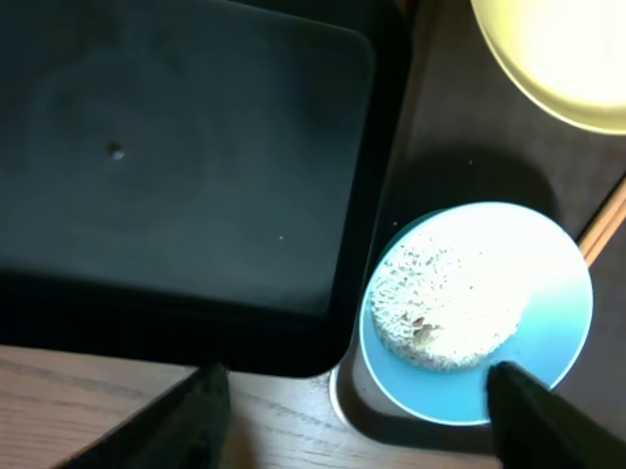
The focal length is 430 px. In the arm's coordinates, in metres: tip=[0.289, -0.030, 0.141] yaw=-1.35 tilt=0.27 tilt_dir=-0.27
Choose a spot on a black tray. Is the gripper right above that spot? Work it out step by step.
Black tray: at (144, 170)
Where the gripper would land: (320, 236)
Gap right in the picture: about -0.092 m
Gap up in the picture: about 0.037 m
Picture right, in the arm's axes = (cos(yaw), sin(yaw)) = (cos(-1.35), sin(-1.35)) = (0.219, -0.976)
Picture up, in the arm's axes = (-sin(yaw), cos(yaw)) = (0.976, 0.219)
Move = gap right * picture right + gap up * picture up = -0.092 * (0.219, -0.976) + 0.037 * (0.976, 0.219) = (0.016, 0.098) m
Target = tip + move = (0.289, -0.030) + (0.016, 0.098) = (0.305, 0.068) m
Length of the move = sqrt(0.016^2 + 0.098^2) = 0.099 m
Lined up (within 0.02 m)? 0.099 >= 0.02, so no
